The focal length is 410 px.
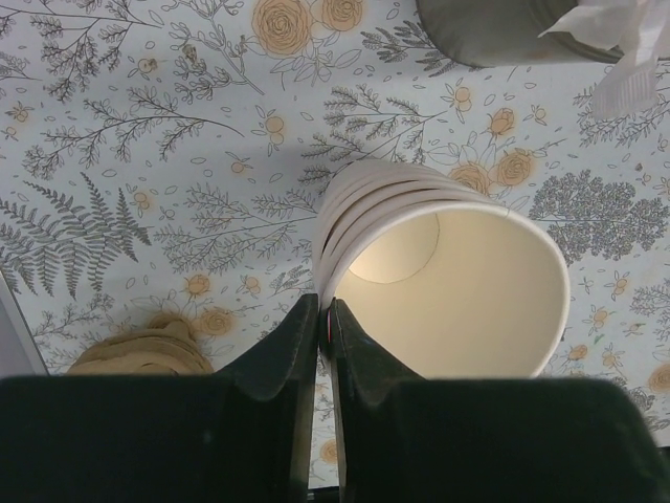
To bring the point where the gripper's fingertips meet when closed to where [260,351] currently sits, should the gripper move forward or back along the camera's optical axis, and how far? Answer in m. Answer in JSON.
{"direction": "back", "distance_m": 0.057}

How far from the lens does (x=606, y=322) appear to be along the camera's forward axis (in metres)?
0.39

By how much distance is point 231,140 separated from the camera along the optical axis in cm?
30.0

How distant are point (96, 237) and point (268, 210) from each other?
138 millimetres

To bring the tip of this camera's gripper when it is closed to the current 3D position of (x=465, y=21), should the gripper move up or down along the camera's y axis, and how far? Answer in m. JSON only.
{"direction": "up", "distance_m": 0.145}

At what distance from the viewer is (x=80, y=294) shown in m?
0.34

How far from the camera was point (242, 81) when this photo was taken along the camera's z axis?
28.5cm

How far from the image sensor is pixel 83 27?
0.868 ft

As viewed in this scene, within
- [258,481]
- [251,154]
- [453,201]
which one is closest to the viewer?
[258,481]

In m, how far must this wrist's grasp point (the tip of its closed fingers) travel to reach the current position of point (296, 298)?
0.21

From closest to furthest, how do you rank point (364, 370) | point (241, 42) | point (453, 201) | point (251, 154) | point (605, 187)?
point (364, 370)
point (453, 201)
point (241, 42)
point (251, 154)
point (605, 187)

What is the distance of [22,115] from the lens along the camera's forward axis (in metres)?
0.28

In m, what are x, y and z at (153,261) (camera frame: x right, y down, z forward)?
(-0.142, 0.005, 0.335)

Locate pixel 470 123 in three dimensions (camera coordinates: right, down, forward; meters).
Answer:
(0.108, -0.099, 0.307)

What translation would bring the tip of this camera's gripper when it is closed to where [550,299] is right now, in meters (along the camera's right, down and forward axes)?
(0.086, -0.001, 0.005)

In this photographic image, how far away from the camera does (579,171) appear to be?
12.95 inches

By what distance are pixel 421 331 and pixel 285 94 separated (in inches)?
7.54

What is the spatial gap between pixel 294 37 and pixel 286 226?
0.14 meters

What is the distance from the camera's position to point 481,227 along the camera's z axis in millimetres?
176

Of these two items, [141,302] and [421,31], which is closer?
[421,31]

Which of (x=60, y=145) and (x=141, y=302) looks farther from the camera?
(x=141, y=302)

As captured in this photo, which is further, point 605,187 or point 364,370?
point 605,187

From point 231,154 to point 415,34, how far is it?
0.15 metres

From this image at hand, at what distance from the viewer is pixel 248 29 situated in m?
0.27

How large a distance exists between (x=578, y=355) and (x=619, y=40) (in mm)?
388

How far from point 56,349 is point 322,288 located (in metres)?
0.34

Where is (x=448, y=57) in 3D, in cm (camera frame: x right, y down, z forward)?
(8.6, -13.9, 28.6)
